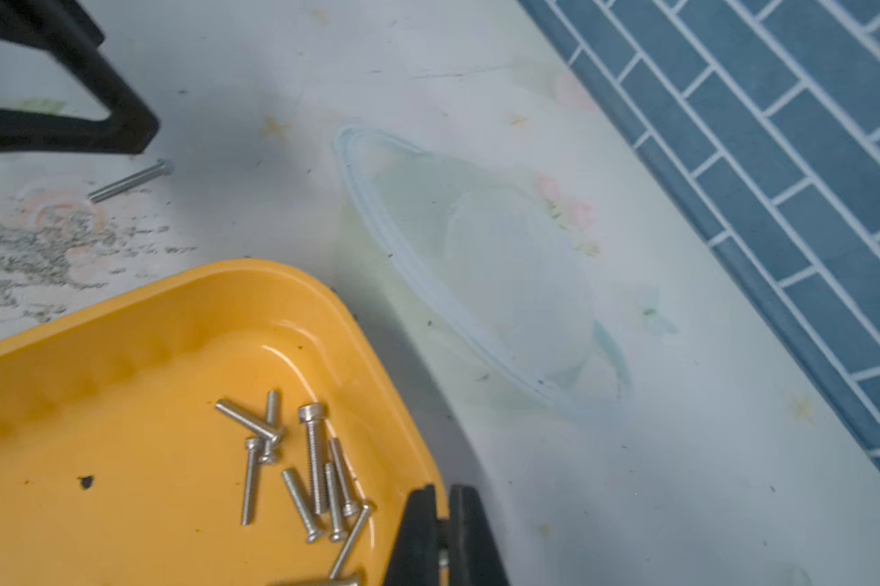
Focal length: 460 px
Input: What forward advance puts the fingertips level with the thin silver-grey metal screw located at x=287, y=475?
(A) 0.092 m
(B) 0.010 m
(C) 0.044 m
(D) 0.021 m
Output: (A)
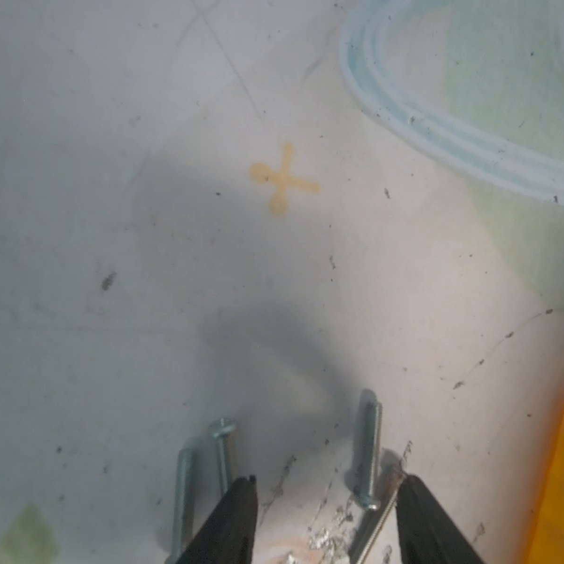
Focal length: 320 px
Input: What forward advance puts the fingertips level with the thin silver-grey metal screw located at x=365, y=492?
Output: 0.010 m
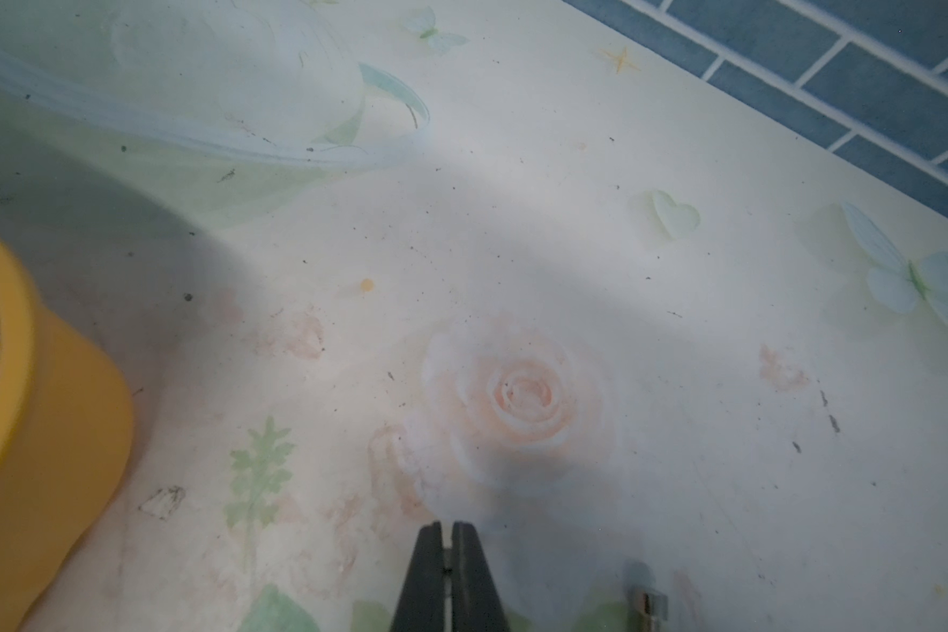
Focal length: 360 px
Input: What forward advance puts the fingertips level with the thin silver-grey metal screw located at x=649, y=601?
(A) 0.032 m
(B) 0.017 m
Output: (B)
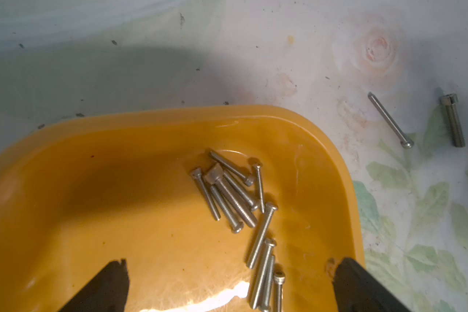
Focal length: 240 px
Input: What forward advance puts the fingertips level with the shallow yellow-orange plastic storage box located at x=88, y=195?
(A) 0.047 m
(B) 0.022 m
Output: (A)
